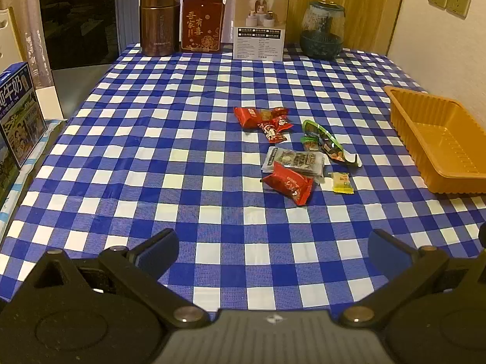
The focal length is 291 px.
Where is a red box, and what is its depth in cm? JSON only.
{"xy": [202, 24], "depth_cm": 68.0}
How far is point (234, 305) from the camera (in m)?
0.26
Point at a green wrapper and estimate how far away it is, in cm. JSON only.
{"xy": [325, 140], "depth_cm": 45.1}
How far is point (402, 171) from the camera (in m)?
0.45
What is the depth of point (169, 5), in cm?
62.9
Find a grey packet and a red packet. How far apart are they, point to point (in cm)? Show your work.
Grey packet: pixel (294, 162), depth: about 40.8 cm
Red packet: pixel (289, 184), depth: about 36.7 cm
Offset across the image: about 3.1 cm
Depth offset = 40.8 - 36.7 = 4.1 cm
Distance = sqrt(offset across the image^2 + depth offset^2) = sqrt(3.1^2 + 4.1^2) = 5.1 cm
